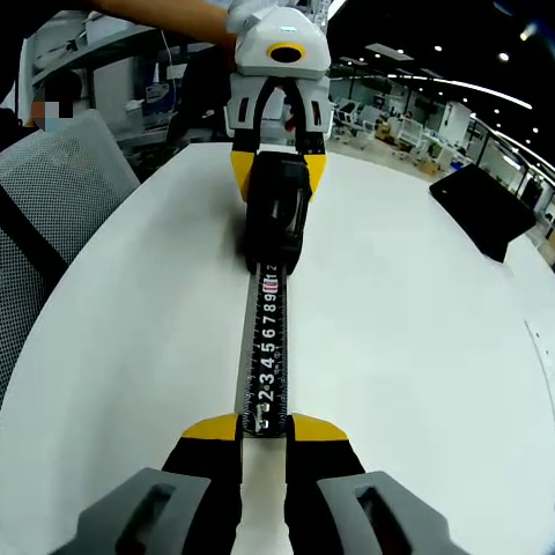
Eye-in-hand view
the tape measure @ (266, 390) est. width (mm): 24
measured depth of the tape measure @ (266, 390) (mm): 127
